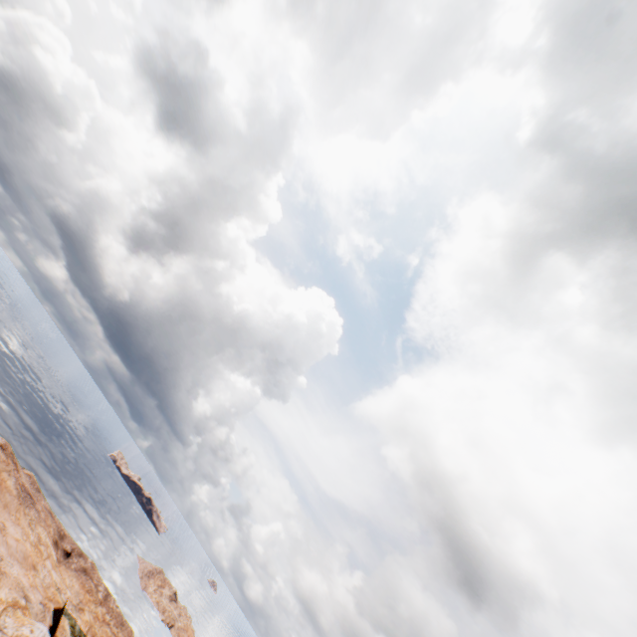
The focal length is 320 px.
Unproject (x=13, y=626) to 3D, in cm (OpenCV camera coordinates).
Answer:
(-1847, 1865, 1928)

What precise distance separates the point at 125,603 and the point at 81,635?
5071 centimetres

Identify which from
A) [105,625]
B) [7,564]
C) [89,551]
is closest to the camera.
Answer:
[7,564]

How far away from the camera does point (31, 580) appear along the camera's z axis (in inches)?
958

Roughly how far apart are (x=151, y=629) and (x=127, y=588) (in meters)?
10.6

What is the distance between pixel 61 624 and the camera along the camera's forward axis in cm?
2872

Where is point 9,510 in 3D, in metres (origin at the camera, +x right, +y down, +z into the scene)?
(-25.32, 15.70, 26.09)

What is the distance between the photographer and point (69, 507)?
71688 mm

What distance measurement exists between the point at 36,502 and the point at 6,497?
846 cm

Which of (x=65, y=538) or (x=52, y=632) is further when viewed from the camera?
(x=65, y=538)

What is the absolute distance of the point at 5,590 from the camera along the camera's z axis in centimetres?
2098

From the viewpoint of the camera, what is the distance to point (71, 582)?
3531cm

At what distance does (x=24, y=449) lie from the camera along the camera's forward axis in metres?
67.7

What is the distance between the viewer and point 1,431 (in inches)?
2468

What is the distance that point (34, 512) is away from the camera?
100ft

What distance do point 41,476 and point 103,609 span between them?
43655mm

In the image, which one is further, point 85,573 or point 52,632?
point 85,573

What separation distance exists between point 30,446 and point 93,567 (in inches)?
1871

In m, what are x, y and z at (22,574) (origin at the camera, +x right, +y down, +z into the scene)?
(-21.96, 19.01, 23.62)

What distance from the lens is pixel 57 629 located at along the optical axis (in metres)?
27.4

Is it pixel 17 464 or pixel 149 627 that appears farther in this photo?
pixel 149 627

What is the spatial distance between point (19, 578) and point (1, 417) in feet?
204

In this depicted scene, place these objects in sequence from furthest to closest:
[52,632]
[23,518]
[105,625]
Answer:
[105,625] → [23,518] → [52,632]
